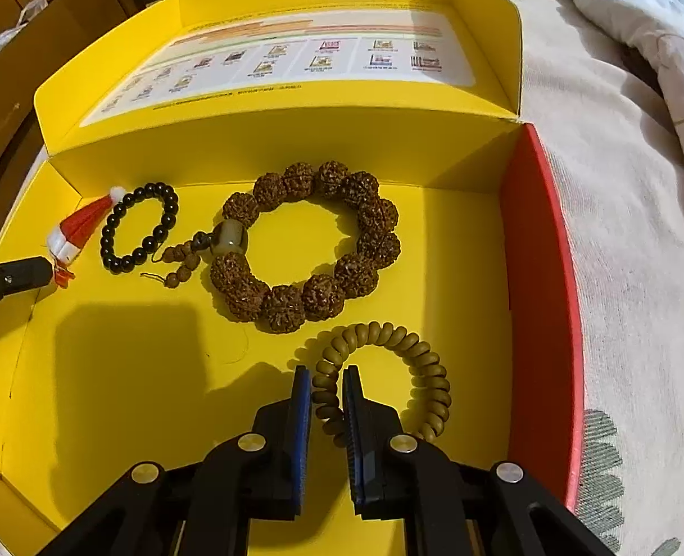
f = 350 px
How far is the box lid at pixel [307, 59] from me, looking through this camera? [centimetres] 18.6 cm
the red side wall at pixel [544, 289] vs the open yellow box at pixel [449, 243], which is further away The open yellow box
I need to know: is point [198, 333] nearer the camera than point [128, 105] is? Yep
i need the depth for point [198, 505]
[centimetres] 5.4 cm
